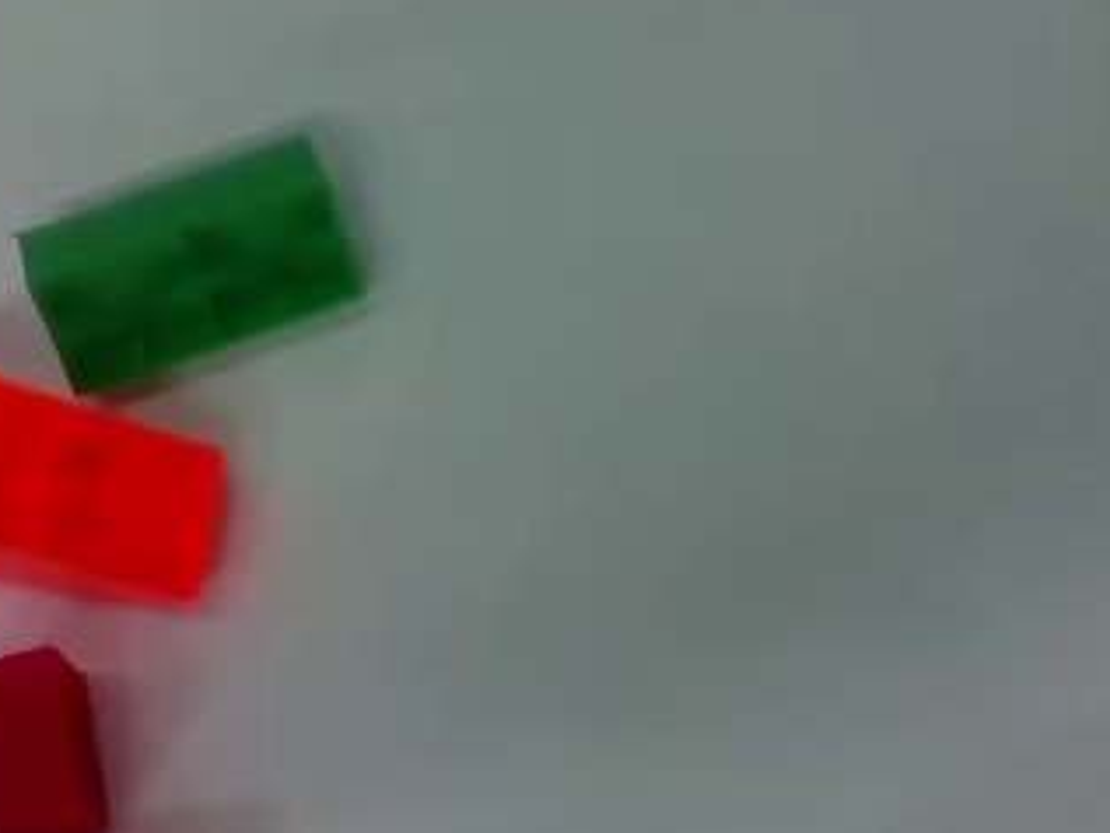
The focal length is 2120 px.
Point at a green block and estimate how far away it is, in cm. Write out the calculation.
Pixel: (225, 250)
Edges: (45, 321), (337, 212)
Span in the image = sqrt((337 - 45)^2 + (321 - 212)^2) = 312 px
True span ≈ 3.1 cm
Distance = focal length * true span / span in the image = 2120 * 3.1 / 312 = 21.1 cm
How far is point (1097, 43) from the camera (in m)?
0.227
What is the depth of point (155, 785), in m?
0.210
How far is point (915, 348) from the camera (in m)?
0.218
